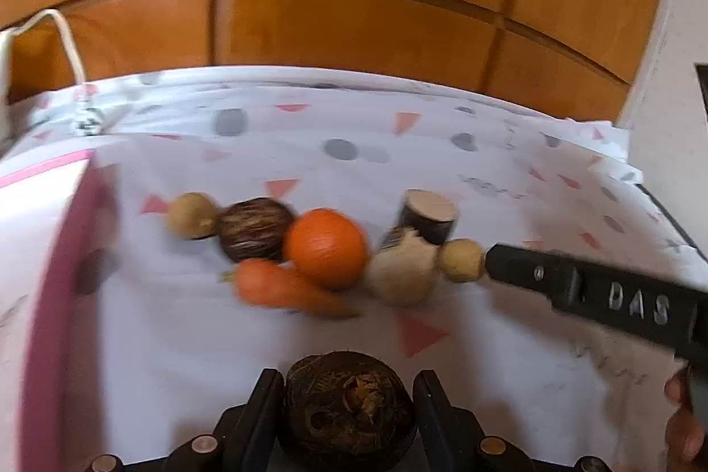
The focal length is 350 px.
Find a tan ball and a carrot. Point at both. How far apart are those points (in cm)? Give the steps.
Tan ball: pixel (192, 215), depth: about 16.7 cm
Carrot: pixel (288, 289), depth: about 14.8 cm
Gap in the image plane: about 6.8 cm
Depth gap = 16.7 - 14.8 = 1.9 cm
Total distance = sqrt(gap in the image plane^2 + depth gap^2) = sqrt(6.8^2 + 1.9^2) = 7.1 cm
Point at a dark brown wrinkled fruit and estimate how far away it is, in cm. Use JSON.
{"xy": [348, 415], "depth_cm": 9.3}
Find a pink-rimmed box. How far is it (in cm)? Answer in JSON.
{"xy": [61, 299], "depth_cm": 11.5}
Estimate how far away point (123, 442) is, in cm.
9.8
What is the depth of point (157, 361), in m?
0.12
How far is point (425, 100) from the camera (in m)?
0.40
